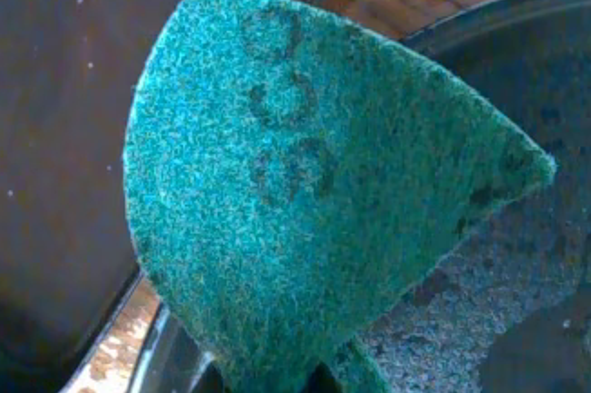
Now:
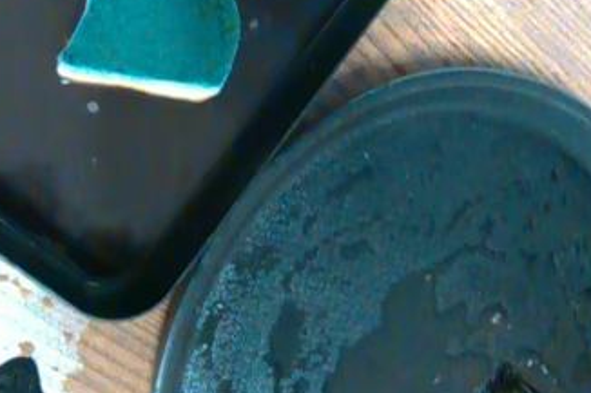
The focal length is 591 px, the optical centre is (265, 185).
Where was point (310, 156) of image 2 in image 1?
hidden
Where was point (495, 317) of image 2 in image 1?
out of view
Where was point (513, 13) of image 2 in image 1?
out of view
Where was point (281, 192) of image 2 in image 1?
hidden
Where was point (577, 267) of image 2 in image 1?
out of view
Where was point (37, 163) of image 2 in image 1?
out of view
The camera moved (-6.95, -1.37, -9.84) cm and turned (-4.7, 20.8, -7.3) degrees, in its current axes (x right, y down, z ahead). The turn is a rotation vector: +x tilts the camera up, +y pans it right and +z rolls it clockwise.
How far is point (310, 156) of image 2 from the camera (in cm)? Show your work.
Same point in image 1: hidden, so can't triangulate
Depth ≈ 28.8 cm
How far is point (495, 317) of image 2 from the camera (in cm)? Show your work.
Same point in image 1: out of view, so can't triangulate
Depth ≈ 33.7 cm
